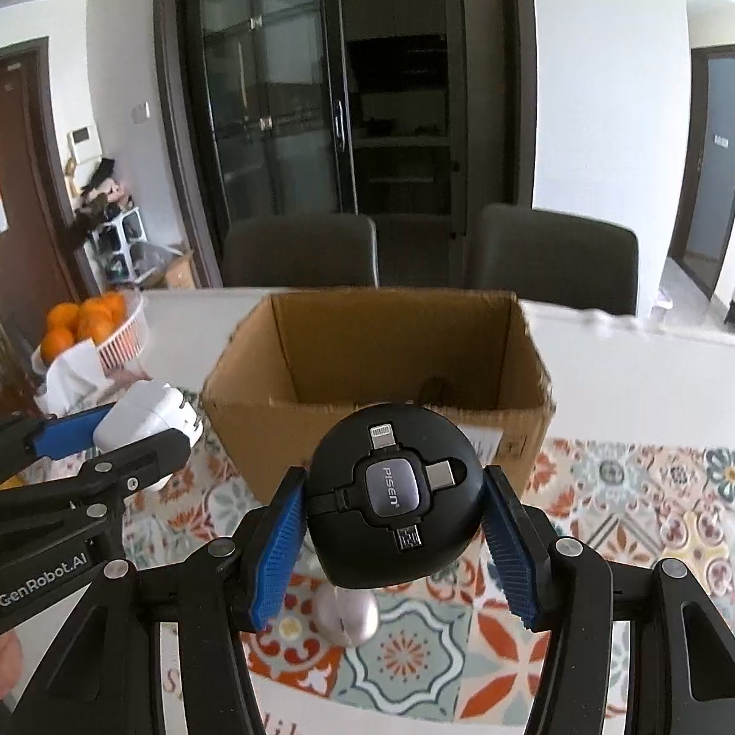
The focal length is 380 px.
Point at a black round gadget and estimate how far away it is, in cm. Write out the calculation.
Location: (393, 496)
Edge pixels: (306, 509), (482, 476)
Span in the image = √((482 − 306)² + (509 − 476)²) = 179 px
Real span ≈ 5.0 cm
Distance from the camera = focal length × real span ÷ span in the image = 380 × 5.0 ÷ 179 = 10.6 cm
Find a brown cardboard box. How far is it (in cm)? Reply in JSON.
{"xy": [308, 358], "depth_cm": 38.3}
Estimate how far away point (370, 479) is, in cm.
9.9
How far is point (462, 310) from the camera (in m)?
0.33
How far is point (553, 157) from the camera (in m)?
1.07
